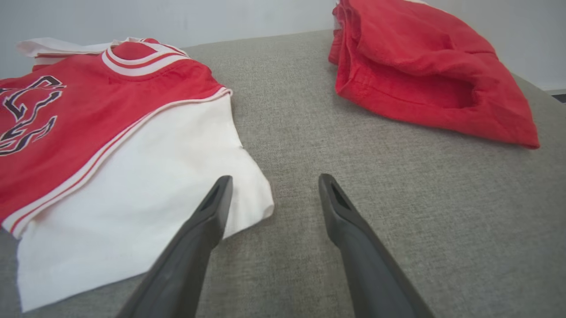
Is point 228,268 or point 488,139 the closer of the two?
point 228,268

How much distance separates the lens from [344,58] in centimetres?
16.5

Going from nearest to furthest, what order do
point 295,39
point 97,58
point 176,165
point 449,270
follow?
point 449,270, point 176,165, point 97,58, point 295,39

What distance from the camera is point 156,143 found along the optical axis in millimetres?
141

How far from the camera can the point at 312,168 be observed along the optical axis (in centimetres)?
13.8

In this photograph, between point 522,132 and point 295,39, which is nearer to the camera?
point 522,132

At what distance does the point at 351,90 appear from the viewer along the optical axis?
0.153 m

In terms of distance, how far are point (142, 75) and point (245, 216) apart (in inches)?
7.06

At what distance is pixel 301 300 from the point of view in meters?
0.097

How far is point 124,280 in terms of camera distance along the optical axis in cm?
10.2

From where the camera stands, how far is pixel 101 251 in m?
0.108

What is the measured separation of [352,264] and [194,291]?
51 mm

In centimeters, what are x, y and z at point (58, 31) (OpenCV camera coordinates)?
(-46.7, -26.7, 42.5)

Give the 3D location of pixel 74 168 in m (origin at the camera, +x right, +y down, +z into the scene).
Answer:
(-0.134, 0.006, 0.137)

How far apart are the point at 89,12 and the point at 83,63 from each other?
314mm

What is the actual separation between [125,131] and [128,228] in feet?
0.225

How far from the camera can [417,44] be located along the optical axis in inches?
7.06

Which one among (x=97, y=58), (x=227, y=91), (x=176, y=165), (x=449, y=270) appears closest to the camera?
(x=449, y=270)

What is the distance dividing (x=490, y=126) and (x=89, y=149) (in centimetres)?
27.1

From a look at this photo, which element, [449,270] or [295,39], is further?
[295,39]

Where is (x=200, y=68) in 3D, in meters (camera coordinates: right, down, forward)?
(-0.075, -0.083, 0.200)

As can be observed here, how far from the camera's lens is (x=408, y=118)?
0.511 ft

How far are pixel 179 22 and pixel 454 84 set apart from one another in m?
0.515
